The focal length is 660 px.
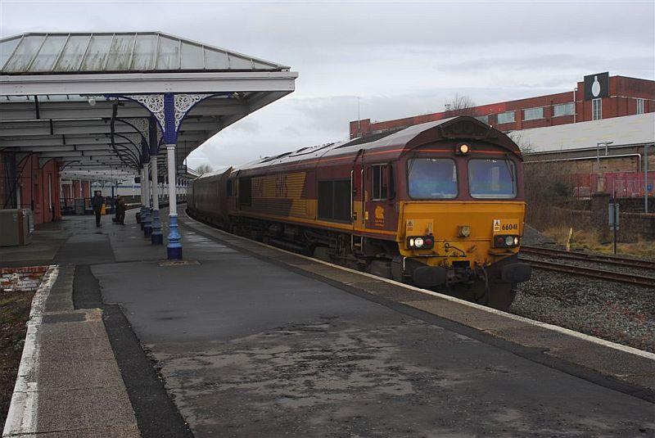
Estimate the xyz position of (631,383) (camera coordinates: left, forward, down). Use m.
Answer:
(-2.63, 5.69, 1.42)

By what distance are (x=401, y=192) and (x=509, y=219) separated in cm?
216

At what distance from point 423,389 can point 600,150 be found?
156ft

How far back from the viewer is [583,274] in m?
16.1

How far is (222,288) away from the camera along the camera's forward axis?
11.2m

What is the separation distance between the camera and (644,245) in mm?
26141

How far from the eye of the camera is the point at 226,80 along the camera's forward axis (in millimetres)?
15867

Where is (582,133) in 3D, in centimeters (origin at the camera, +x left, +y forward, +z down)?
(-2083, 5366, -695)

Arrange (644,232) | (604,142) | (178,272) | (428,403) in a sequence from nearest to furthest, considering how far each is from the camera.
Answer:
(428,403), (178,272), (644,232), (604,142)

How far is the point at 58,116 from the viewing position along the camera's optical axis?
1966 cm

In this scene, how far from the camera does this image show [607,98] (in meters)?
68.1

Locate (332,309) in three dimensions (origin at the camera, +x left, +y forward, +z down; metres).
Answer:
(-0.06, 9.16, 1.27)

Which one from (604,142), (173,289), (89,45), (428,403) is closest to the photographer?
(428,403)

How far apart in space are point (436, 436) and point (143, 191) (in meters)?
27.1

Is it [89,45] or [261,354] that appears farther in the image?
[89,45]

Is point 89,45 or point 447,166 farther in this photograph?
point 89,45

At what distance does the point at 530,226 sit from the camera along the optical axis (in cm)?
3291

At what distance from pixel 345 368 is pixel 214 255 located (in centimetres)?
1164

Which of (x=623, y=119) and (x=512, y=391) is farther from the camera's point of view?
(x=623, y=119)

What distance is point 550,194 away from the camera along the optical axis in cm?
3866

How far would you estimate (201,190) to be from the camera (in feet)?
126

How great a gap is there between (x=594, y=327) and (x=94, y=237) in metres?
19.5

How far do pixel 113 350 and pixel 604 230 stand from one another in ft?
87.6
